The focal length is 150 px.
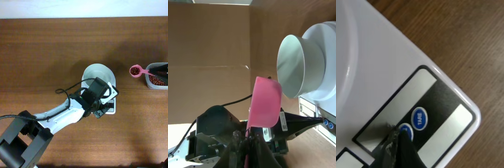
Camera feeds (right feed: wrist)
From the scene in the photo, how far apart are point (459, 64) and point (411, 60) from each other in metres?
0.05

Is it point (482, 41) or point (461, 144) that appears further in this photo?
point (482, 41)

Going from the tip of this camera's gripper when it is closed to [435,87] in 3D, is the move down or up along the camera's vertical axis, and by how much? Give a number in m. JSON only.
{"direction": "up", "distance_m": 0.031}

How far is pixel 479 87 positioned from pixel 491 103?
0.052ft

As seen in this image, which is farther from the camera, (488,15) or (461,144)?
(488,15)

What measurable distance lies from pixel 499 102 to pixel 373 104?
0.10 meters

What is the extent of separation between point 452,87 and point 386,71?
0.05m

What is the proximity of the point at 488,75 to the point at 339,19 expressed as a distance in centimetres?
11.9

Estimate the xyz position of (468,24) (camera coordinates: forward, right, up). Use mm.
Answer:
(133, 40, 50)

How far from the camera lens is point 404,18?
125 mm

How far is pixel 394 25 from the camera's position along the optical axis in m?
0.12

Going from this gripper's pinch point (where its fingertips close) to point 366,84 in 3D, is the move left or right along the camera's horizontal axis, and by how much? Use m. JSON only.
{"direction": "left", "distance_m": 0.023}

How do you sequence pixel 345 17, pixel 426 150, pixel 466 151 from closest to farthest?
pixel 345 17 → pixel 426 150 → pixel 466 151

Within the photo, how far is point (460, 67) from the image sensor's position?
130mm

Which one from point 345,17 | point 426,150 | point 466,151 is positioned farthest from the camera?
point 466,151

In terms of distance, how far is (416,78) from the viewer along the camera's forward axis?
0.337 ft

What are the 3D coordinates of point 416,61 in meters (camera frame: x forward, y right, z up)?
(0.103, -0.003, 0.015)

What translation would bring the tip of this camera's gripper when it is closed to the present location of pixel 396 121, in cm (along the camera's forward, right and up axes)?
(0.6, -0.3, 0.9)

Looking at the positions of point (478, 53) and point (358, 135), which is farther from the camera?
point (478, 53)

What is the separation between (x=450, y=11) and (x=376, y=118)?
0.10 meters

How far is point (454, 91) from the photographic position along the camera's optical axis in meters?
0.11

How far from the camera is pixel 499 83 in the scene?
134 millimetres

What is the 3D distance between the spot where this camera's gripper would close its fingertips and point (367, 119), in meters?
0.02

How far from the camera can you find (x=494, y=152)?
0.13 m

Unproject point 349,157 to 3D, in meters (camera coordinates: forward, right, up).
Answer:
(0.093, -0.046, -0.048)

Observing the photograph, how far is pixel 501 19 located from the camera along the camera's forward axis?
5.42 inches

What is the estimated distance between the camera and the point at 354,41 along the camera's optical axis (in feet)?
0.29
